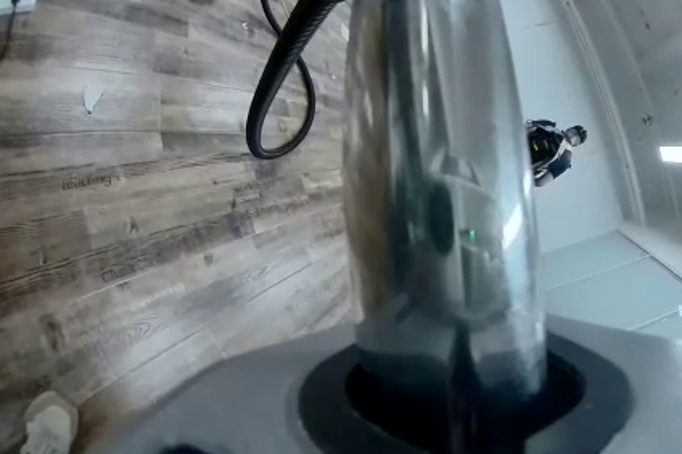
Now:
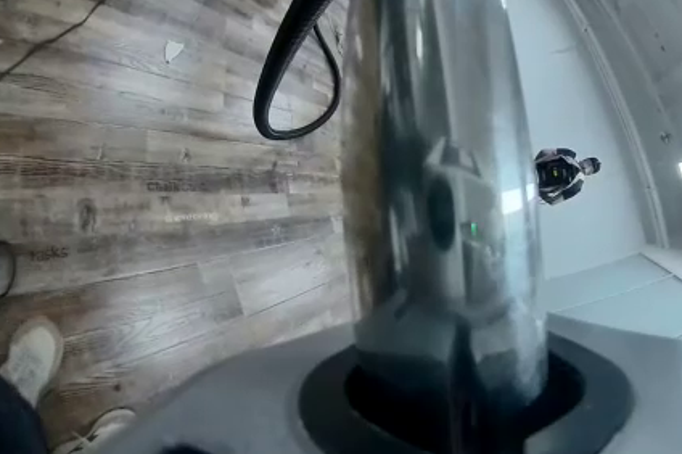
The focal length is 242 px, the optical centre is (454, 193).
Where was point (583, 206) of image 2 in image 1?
[567, 182]
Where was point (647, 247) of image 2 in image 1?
[624, 224]
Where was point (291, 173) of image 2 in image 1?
[254, 208]
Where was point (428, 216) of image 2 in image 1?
moved
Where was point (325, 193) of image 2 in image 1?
[296, 221]
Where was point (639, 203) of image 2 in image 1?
[617, 181]
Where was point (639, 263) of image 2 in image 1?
[616, 241]
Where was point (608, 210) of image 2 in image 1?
[588, 186]
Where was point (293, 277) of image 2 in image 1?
[277, 325]
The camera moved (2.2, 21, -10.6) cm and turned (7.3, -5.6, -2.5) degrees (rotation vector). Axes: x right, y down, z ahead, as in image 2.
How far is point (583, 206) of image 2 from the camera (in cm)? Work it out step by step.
Match in image 1: (567, 182)
Lens distortion: too large to triangulate
Estimated depth ≈ 373.3 cm
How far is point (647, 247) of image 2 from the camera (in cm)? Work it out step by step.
Match in image 1: (624, 224)
Lens distortion: too large to triangulate
Estimated depth ≈ 340.4 cm
